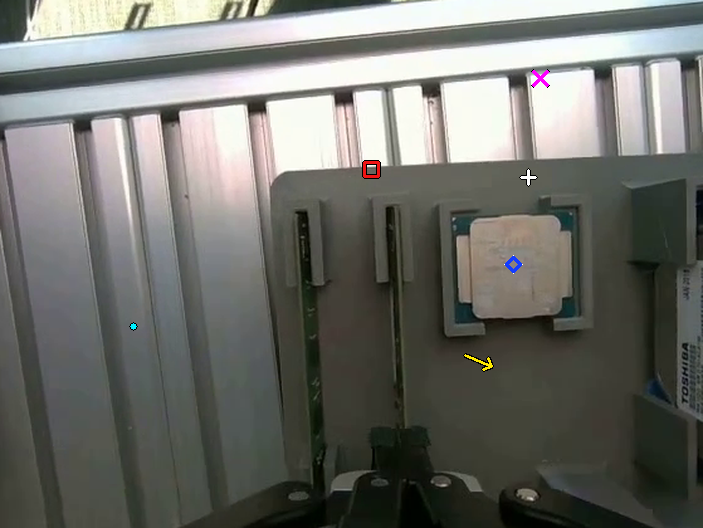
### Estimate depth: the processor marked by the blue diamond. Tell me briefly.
The processor marked by the blue diamond sits about 20.6 cm away.

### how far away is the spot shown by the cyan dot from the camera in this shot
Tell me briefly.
The spot shown by the cyan dot sits about 23.2 cm away.

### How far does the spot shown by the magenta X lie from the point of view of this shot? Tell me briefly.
The spot shown by the magenta X sits about 22.3 cm away.

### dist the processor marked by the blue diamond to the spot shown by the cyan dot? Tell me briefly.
17.4 cm

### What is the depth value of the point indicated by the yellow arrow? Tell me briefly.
Estimated at 22.1 cm.

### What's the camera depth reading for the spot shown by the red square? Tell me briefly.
It's 22.2 cm away.

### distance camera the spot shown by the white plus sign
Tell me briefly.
It's roughly 21.9 cm from the lens.

